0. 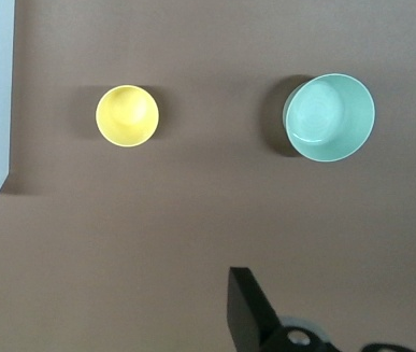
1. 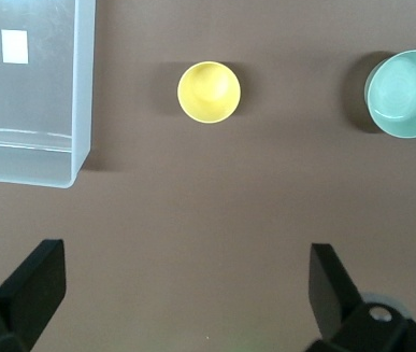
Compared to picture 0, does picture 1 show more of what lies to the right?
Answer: no
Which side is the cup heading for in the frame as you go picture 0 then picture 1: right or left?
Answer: right
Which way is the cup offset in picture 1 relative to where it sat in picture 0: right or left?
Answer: right
